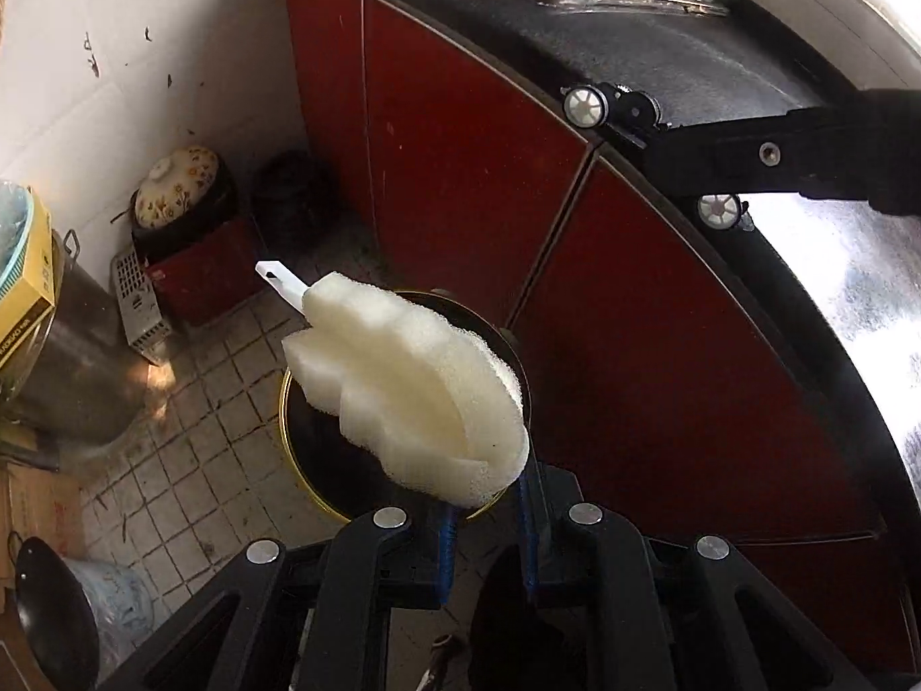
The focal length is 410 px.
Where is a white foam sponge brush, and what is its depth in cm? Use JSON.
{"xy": [418, 392], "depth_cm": 8.9}
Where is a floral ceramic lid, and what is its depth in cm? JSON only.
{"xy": [183, 177], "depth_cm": 62.4}
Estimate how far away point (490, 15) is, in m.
0.221
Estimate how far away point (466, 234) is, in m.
0.519
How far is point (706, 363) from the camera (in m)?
0.289
